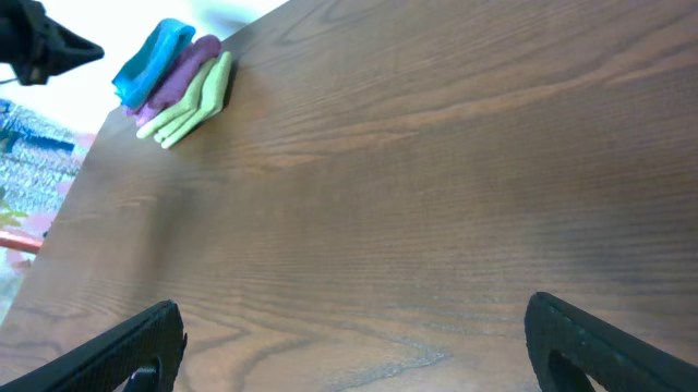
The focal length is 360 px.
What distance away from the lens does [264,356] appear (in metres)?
0.31

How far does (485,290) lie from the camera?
0.23m

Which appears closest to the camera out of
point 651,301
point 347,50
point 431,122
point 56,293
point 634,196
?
point 651,301

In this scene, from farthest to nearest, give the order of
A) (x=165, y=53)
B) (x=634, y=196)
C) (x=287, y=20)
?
(x=287, y=20)
(x=165, y=53)
(x=634, y=196)

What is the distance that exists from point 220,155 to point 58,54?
23.7 centimetres

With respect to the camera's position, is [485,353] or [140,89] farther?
[140,89]

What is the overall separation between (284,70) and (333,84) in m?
0.12

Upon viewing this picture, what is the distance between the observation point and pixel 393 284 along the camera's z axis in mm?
267

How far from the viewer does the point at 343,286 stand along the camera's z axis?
29.2 cm

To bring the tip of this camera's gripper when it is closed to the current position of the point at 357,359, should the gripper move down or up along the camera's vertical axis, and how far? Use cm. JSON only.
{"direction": "down", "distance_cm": 8.6}

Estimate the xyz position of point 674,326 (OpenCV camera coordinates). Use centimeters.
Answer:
(16.1, 6.5, 17.2)

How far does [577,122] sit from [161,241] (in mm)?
505

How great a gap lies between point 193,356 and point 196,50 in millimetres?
460

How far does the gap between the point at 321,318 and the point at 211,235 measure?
8.26 inches

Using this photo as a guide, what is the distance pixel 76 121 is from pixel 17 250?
0.41m

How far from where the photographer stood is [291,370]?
0.28 m

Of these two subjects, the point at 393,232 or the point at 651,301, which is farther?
the point at 393,232

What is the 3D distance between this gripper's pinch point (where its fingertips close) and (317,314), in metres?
0.21

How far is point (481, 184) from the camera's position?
0.26 m

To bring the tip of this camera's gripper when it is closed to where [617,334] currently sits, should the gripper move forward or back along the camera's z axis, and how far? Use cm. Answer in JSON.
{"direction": "back", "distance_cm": 2.7}

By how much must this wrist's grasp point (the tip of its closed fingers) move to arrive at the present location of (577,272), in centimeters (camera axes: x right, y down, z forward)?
(13.4, 1.1, 10.8)

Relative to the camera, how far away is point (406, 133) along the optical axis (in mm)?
322

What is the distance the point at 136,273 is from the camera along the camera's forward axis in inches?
19.76

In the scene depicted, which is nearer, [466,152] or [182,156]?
[466,152]

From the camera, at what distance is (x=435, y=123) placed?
0.31 meters

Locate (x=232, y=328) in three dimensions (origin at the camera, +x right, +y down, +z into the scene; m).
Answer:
(-0.110, 0.131, 0.345)

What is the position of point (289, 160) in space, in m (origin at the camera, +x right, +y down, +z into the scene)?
(-0.064, -0.039, 0.406)
